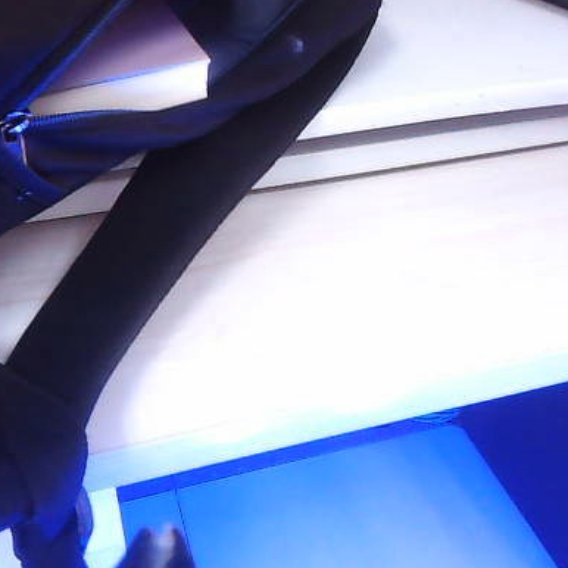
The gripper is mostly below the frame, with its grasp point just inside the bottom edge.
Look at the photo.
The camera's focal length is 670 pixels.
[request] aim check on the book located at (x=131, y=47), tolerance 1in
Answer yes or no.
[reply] No.
